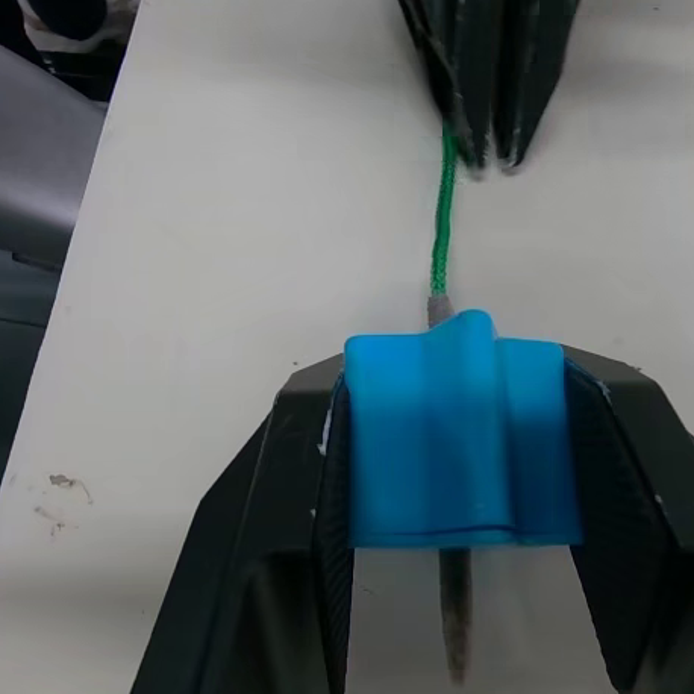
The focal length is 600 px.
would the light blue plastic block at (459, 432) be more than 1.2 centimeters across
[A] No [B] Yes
[B] Yes
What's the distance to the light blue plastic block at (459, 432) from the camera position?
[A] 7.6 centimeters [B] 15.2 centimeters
[A] 7.6 centimeters
